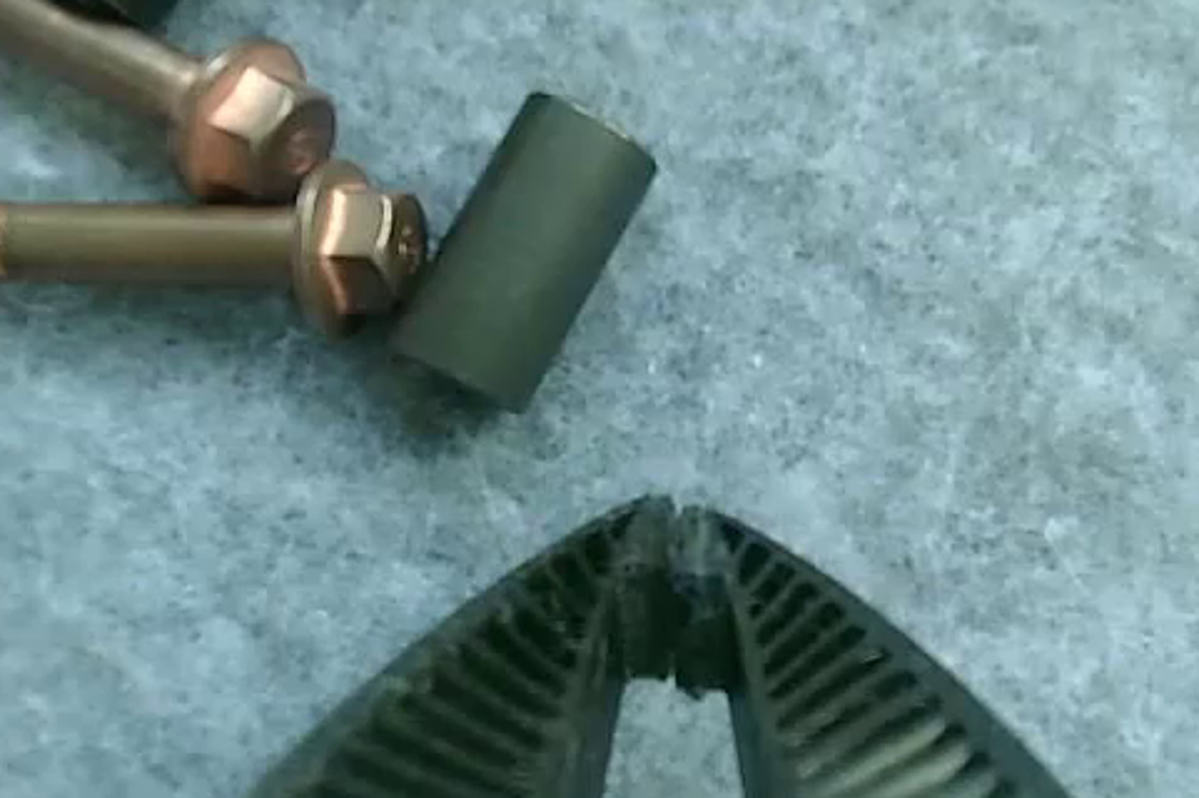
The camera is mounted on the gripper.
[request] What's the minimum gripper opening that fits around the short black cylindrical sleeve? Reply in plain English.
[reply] To fit around the short black cylindrical sleeve, the fingers should spread 0.7 inches.
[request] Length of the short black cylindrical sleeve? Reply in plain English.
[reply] In the real world, the longest dimension of the short black cylindrical sleeve is about 1.3 inches.
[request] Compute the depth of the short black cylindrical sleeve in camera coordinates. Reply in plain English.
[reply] The short black cylindrical sleeve appears at a camera distance of 4.9 inches.
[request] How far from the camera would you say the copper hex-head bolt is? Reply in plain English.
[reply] The copper hex-head bolt sits 5.0 inches from the camera.
